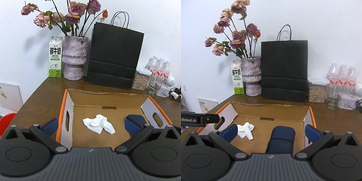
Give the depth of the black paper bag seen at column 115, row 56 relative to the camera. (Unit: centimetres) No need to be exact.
49cm
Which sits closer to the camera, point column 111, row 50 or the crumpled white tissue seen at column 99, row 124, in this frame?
The crumpled white tissue seen at column 99, row 124
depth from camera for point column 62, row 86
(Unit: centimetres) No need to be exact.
50cm
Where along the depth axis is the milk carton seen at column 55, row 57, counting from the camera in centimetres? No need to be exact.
52cm
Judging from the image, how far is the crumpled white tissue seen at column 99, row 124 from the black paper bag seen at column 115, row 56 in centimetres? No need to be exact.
35cm
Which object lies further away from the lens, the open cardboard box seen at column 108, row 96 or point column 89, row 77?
Point column 89, row 77
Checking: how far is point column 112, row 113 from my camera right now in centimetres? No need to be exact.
37cm
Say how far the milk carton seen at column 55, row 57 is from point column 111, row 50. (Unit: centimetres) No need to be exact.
30cm
